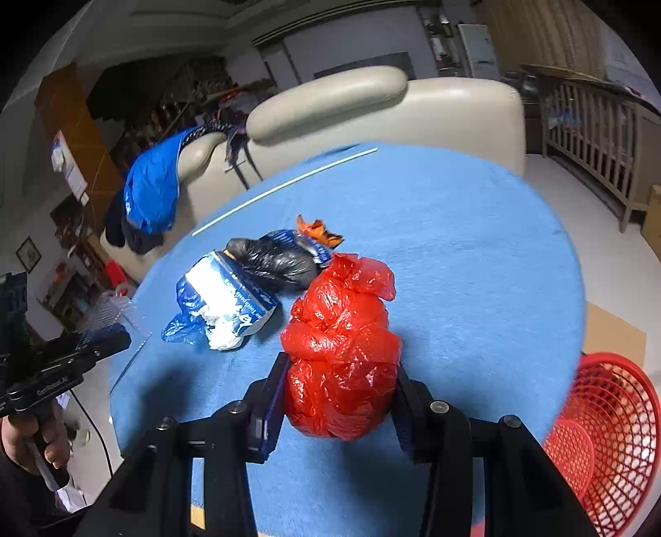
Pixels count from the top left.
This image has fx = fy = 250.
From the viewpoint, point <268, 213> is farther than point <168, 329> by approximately 27.1 cm.
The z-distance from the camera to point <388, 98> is 54.6 cm.
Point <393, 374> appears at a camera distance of 8.8 cm.
